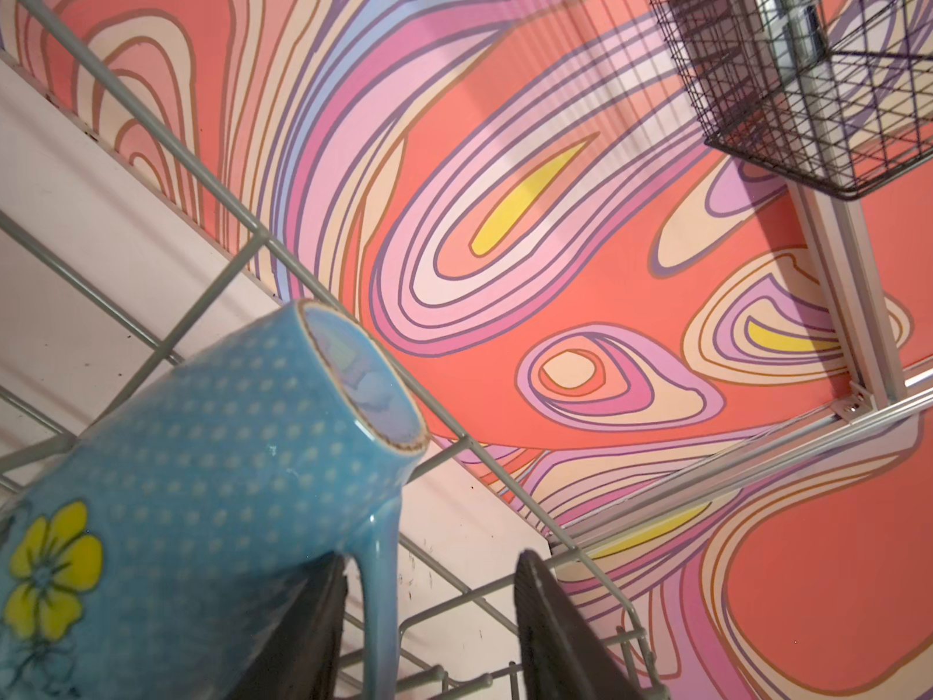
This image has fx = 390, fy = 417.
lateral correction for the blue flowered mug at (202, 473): left
